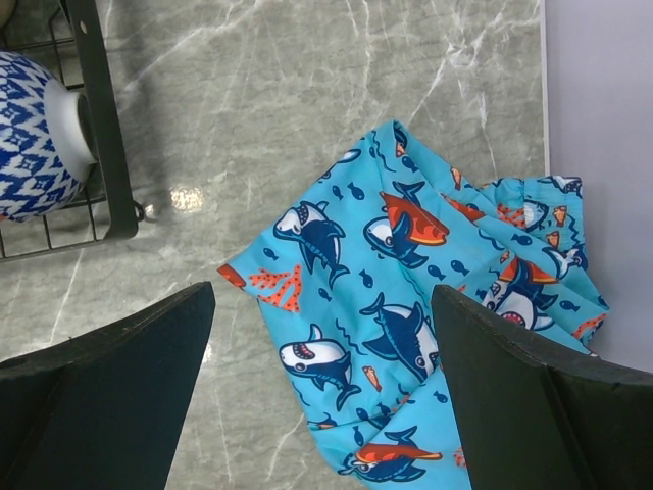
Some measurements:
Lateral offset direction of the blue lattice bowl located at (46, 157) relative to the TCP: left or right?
left
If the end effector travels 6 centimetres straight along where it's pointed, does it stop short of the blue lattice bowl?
yes
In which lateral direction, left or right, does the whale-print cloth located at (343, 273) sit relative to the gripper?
right
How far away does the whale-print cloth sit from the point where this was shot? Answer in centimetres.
roughly 35 centimetres
